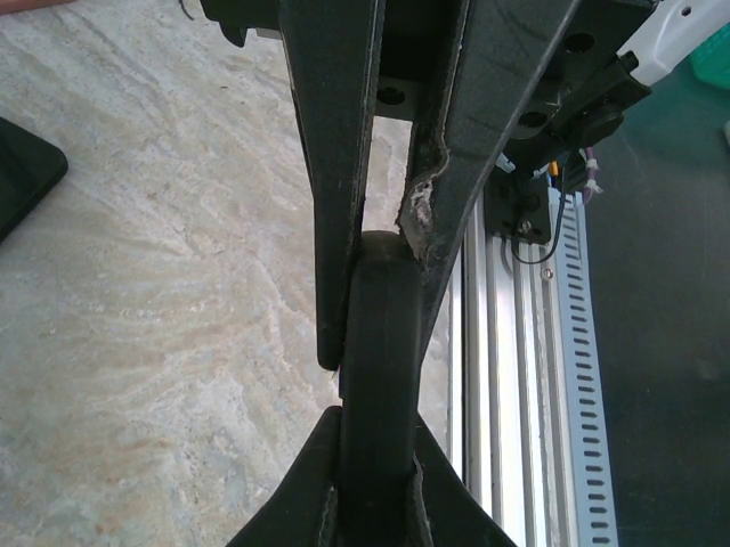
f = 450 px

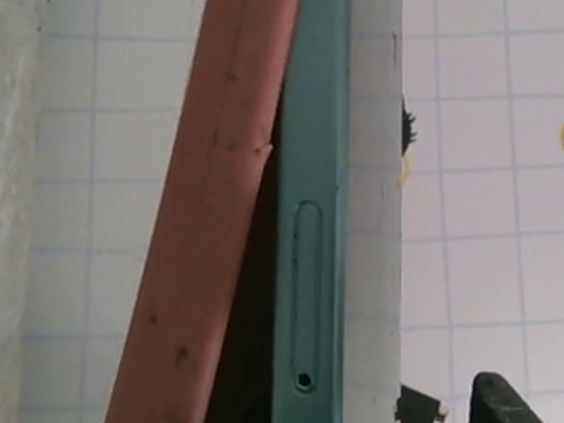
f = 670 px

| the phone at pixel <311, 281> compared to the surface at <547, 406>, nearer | The phone at pixel <311, 281> |
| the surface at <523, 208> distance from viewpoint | 64 cm |
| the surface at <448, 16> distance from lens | 67 cm |
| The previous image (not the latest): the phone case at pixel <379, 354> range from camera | 7 cm |
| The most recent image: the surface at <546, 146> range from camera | 65 cm |
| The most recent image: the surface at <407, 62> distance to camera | 67 cm |
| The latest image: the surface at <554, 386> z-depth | 62 cm |
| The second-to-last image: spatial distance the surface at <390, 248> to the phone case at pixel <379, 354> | 2 cm |
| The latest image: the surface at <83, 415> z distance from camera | 64 cm |
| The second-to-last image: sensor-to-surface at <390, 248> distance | 8 cm |
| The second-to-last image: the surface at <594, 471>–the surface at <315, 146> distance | 41 cm |
